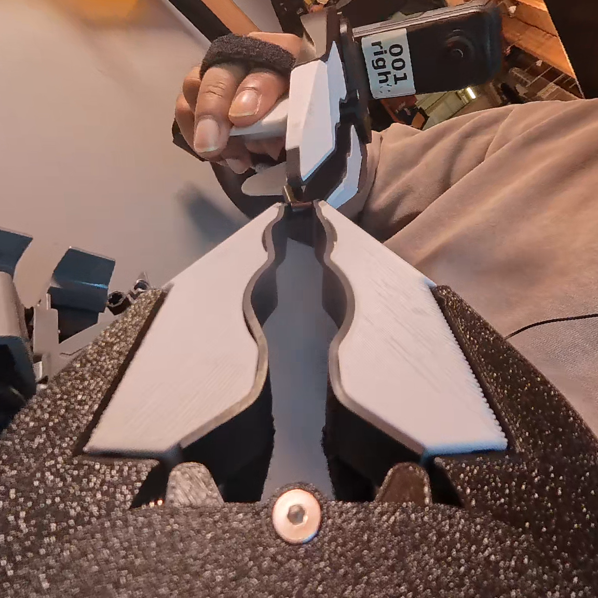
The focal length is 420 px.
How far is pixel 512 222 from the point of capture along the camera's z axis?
309 millimetres

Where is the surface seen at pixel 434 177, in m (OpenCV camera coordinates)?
(0.134, -0.123, 0.396)

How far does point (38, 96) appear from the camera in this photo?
9.08 inches

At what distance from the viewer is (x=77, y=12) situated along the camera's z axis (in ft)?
1.050

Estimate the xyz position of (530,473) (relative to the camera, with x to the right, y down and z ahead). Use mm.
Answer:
(34, 25, 64)

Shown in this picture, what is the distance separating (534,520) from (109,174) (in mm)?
255

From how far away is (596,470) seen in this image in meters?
0.064

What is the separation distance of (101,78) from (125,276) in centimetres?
18.2

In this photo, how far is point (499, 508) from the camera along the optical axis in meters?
0.060

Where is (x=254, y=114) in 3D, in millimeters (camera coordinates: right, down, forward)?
(-20, -83, 178)

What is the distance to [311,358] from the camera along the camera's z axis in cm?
30.3

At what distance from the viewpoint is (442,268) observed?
1.077 feet

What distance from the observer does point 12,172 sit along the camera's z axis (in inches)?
7.52

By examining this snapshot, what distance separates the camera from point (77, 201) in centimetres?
21.2
